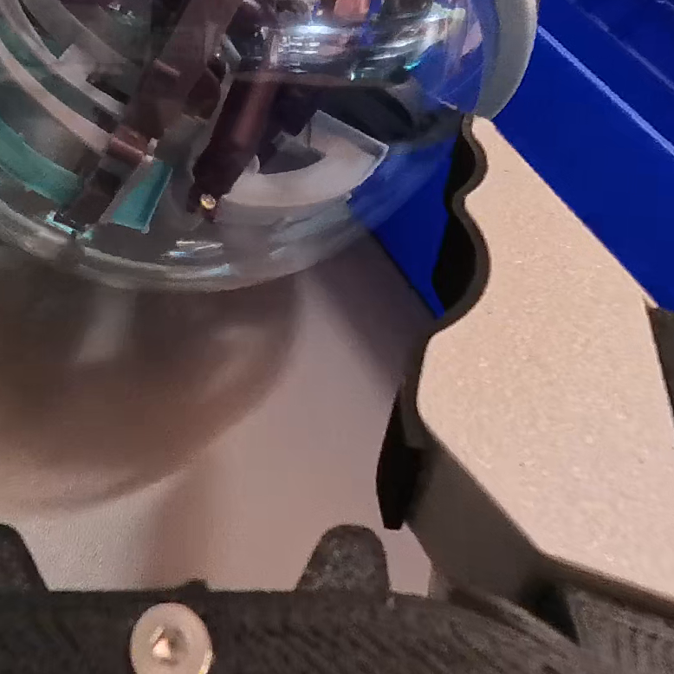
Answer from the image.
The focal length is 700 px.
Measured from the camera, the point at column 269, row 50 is 4.4 in away.
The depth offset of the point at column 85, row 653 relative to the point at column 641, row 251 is -6.2 in.
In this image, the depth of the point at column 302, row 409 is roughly 8.8 in.
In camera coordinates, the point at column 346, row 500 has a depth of 8.5 in.
